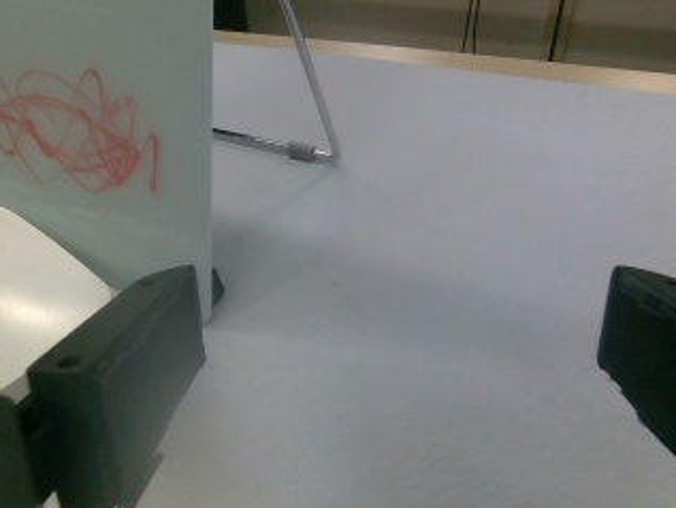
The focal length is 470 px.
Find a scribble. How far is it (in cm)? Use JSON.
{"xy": [54, 122], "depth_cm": 20.7}
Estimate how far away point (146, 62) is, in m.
0.171
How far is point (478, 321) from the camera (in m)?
0.193
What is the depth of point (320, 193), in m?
0.273
